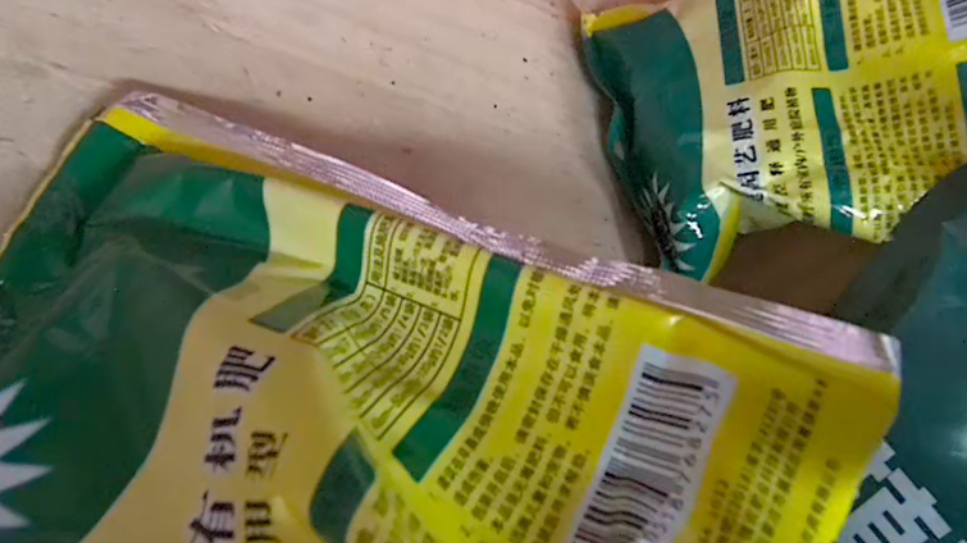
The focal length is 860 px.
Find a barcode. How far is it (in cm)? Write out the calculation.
Pixel: (642, 493)
Edge pixels: (600, 468), (694, 507)
Size in the image = sqrt((694 - 600)^2 + (507 - 468)^2) = 102 px
Physical size ≈ 1.3 cm
Depth = focal length * physical size / size in the image = 860 * 1.3 / 102 = 11.0 cm
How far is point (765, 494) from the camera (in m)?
0.114
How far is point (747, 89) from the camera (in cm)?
26.7
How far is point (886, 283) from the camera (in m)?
0.242
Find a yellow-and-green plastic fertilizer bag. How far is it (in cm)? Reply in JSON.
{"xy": [283, 441], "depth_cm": 10.9}
